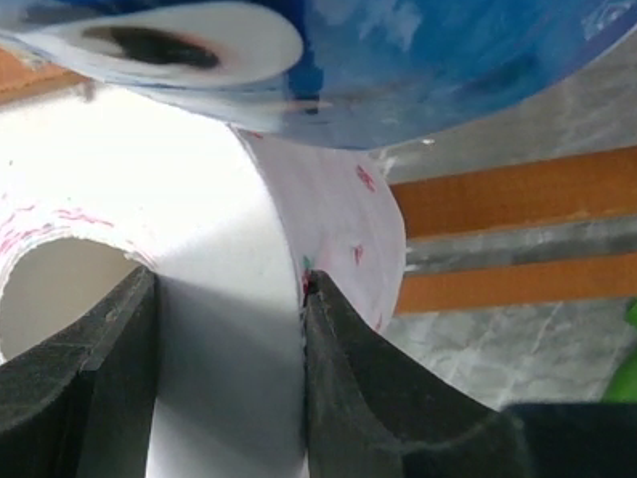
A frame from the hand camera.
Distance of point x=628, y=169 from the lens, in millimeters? 217
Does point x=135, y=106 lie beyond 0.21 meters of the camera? no
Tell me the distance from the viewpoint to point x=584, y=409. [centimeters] 3.6
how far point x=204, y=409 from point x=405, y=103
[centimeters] 8.0
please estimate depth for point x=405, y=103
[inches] 3.2
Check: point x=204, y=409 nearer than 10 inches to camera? yes
